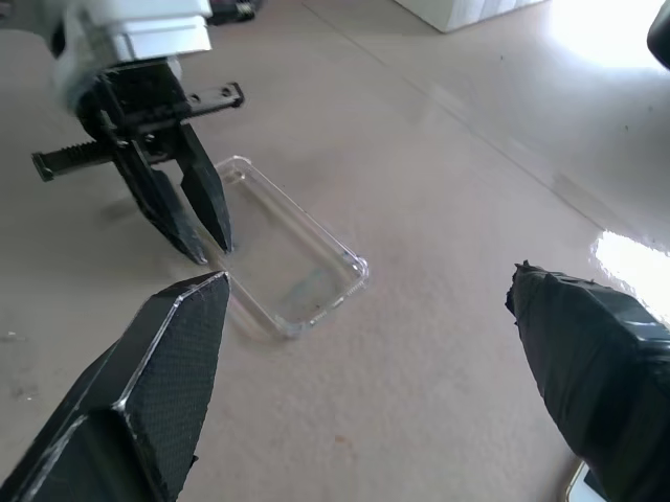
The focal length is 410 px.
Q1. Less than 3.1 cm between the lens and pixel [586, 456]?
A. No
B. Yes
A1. A

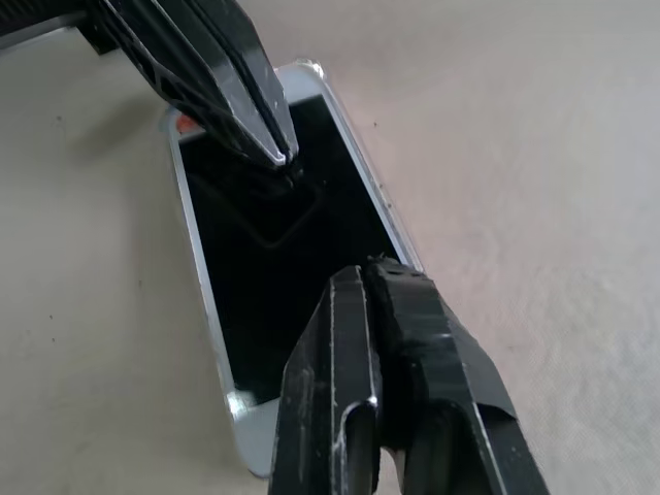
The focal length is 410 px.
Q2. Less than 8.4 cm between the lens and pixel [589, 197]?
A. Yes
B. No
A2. B

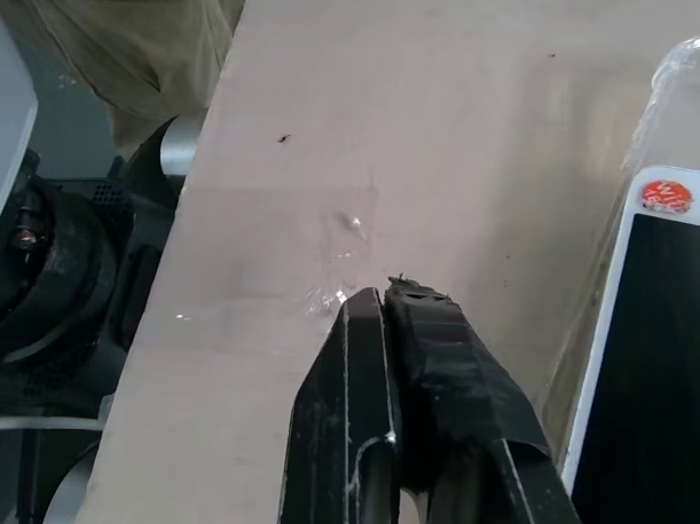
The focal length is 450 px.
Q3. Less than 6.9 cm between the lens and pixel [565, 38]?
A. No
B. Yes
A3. A

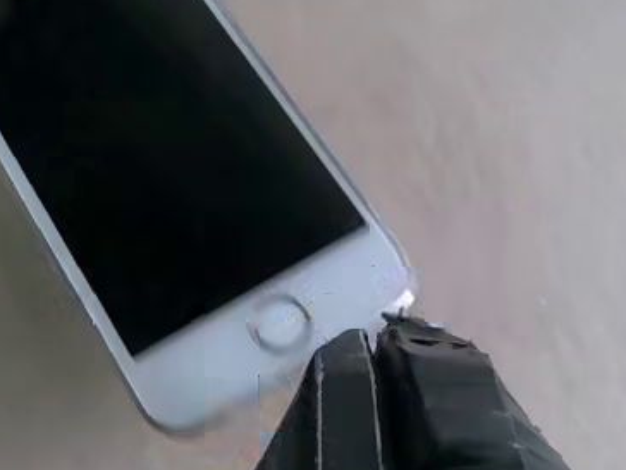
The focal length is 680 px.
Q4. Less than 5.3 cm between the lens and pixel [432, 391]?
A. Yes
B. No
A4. B

